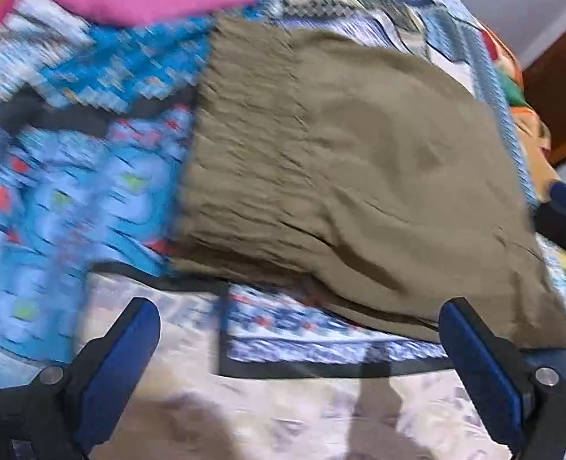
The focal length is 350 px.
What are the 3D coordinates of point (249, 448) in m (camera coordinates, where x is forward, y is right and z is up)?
(0.108, -0.013, -0.078)

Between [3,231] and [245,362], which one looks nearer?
[245,362]

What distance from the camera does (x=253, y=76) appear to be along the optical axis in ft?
0.626

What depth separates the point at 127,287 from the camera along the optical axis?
0.455 feet

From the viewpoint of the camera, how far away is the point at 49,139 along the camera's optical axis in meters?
0.217

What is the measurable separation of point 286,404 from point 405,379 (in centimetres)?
5.2

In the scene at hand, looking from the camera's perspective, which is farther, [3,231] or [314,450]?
[3,231]

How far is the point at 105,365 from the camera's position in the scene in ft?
0.244

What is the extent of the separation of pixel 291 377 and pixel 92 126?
0.730 ft

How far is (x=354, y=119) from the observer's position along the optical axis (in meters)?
0.194

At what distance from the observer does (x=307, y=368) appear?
0.432ft

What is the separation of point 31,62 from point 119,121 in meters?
0.120

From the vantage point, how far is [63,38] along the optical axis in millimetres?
245

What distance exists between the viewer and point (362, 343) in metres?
0.142

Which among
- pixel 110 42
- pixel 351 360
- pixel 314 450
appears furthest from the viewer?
pixel 110 42

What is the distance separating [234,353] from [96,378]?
2.61 inches

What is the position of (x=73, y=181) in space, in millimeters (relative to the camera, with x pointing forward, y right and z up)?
(208, -143, 30)

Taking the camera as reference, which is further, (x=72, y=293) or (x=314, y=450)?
(x=72, y=293)

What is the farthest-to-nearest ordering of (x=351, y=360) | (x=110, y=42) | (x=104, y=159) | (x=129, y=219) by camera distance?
(x=110, y=42) → (x=104, y=159) → (x=129, y=219) → (x=351, y=360)

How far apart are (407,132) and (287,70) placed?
0.083m

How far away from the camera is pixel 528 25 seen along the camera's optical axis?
160.7 centimetres

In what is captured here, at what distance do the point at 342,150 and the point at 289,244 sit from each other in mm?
67

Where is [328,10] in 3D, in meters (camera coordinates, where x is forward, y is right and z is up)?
(0.317, 0.046, 0.229)
